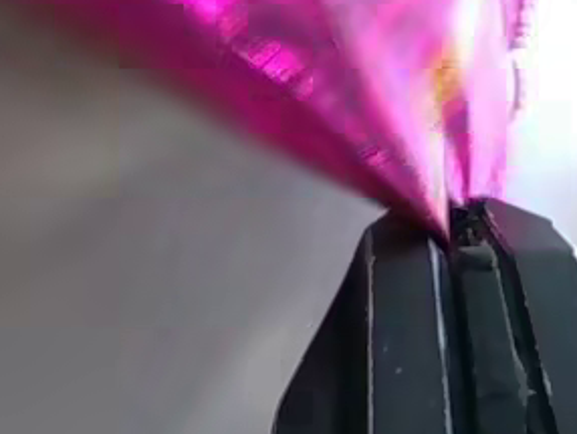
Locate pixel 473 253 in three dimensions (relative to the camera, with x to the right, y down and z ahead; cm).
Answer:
(1.7, 0.3, 7.4)

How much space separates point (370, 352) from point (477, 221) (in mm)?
22

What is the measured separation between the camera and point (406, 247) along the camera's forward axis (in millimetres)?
76

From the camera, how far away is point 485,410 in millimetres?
61

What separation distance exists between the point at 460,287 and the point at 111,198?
0.053 metres

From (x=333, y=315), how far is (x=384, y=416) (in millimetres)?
13

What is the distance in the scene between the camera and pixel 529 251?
72 millimetres

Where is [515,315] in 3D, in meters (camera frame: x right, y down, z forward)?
(0.020, 0.009, 0.068)

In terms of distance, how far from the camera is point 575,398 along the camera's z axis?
60 millimetres

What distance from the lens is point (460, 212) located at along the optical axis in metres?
0.081

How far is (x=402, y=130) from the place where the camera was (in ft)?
0.263

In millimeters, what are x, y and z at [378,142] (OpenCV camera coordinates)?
(9, -7, 79)

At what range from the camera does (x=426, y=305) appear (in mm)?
68

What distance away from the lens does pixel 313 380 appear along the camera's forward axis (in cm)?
6.6

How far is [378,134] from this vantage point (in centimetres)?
7.9
